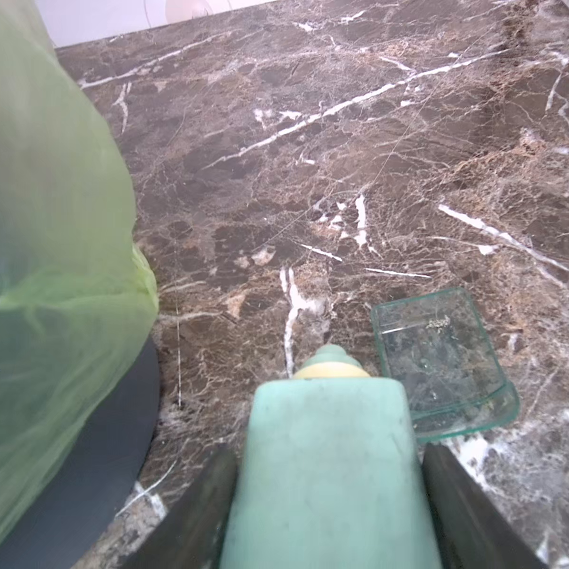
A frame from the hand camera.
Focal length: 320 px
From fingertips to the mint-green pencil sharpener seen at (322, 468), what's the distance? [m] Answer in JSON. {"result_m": 0.024}
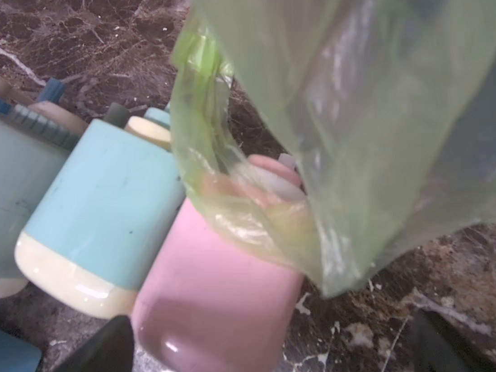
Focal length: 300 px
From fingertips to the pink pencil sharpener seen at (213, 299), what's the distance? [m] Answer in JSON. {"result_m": 0.023}
